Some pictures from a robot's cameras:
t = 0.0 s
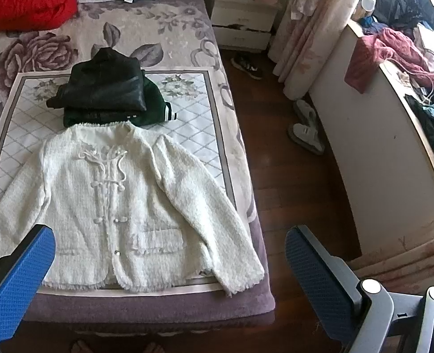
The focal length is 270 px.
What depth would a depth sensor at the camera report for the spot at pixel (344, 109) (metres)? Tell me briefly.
Somewhere near 2.44 m.
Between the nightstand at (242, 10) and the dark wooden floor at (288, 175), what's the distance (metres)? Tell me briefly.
I'd say 1.82 m.
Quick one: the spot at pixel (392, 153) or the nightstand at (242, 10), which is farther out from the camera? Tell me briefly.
The farther one is the nightstand at (242, 10).
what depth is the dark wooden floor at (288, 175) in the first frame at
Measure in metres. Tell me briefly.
2.50 m from the camera.
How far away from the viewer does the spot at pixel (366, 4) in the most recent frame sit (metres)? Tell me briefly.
Estimated at 2.04 m.
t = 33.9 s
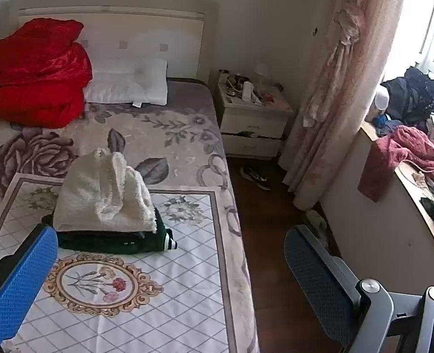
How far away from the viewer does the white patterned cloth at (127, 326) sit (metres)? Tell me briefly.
Close to 0.82 m.
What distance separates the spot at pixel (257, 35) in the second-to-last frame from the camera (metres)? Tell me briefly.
The spot at pixel (257, 35) in the second-to-last frame sits about 3.04 m away.
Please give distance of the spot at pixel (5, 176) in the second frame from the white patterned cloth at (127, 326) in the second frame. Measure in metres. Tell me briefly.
It's about 0.91 m.
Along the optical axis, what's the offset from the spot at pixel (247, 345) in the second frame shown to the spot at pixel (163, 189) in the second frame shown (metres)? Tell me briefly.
Roughly 0.42 m farther from the camera.
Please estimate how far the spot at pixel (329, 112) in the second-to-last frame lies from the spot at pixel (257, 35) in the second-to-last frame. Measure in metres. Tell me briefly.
About 1.26 m.
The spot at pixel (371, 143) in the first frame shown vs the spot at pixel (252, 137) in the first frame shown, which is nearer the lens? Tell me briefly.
The spot at pixel (371, 143) in the first frame shown.
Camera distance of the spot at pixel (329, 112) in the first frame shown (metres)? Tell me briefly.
That's 2.67 m.
